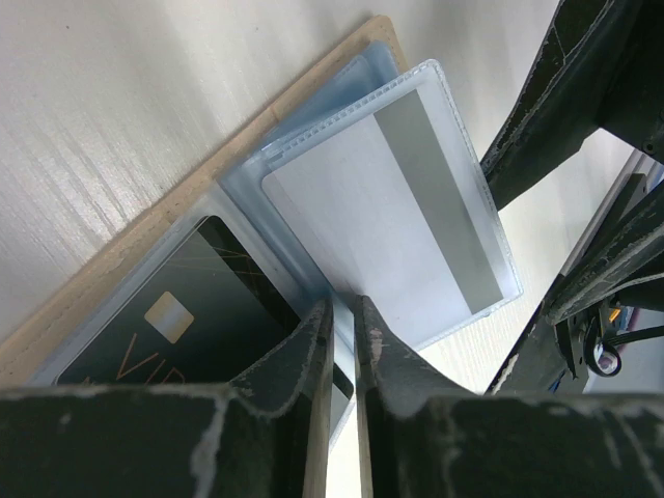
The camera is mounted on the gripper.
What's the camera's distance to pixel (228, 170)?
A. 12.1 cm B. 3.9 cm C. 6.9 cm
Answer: A
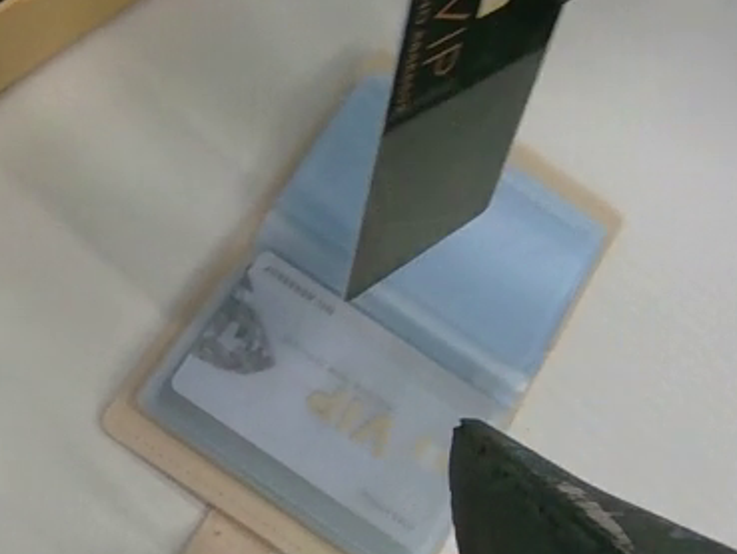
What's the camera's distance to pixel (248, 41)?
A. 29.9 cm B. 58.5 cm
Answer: A
